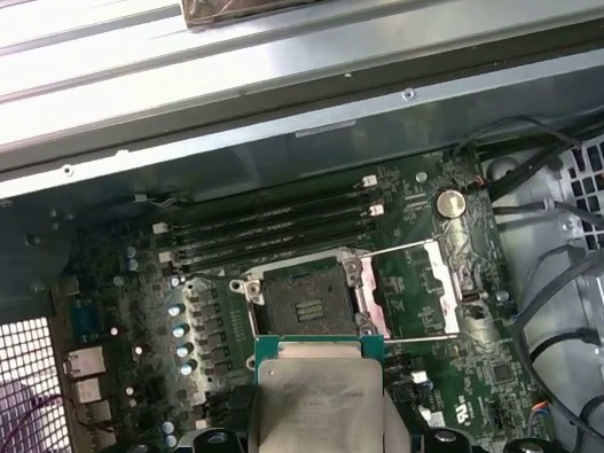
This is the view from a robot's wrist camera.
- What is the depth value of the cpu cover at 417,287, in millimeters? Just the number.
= 321
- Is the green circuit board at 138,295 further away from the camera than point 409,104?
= yes
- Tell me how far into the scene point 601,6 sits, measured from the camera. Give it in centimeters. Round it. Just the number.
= 35
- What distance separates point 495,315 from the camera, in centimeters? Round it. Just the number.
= 32
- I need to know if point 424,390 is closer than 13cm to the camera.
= no
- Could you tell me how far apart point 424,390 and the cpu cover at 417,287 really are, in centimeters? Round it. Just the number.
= 7
